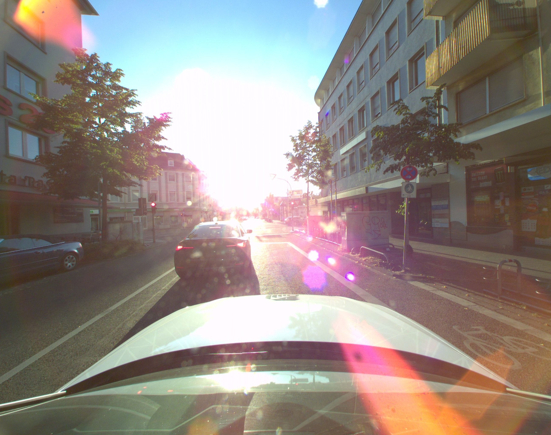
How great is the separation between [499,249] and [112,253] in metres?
15.3

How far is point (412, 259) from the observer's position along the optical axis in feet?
20.6

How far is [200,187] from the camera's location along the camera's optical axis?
43.7 meters

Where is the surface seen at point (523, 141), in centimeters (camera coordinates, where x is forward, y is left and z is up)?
(680, -806, 242)

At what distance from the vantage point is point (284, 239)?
1394 cm

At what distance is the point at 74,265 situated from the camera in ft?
23.7

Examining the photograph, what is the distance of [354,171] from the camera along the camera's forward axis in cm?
1815

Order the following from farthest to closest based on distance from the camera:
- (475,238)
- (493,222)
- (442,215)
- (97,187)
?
(97,187) > (442,215) > (475,238) > (493,222)

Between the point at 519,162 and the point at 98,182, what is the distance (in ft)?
57.0

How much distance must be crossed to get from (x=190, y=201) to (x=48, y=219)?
3037cm

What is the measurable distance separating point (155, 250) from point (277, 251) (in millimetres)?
6833

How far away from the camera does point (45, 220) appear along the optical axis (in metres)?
10.9

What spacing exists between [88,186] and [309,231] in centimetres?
1298

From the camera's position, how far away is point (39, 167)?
1075 cm

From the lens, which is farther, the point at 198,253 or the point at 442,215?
the point at 442,215

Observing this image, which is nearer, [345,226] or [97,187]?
[345,226]

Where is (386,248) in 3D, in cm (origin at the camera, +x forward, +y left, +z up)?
(887, -462, -138)

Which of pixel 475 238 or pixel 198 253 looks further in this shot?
pixel 475 238

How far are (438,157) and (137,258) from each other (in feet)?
37.4

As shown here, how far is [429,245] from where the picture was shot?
29.7 ft

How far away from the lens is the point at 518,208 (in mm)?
7004

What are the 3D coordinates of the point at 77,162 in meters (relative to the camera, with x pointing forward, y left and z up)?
(9.24, 9.07, 2.37)

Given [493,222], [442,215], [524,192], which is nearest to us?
[524,192]
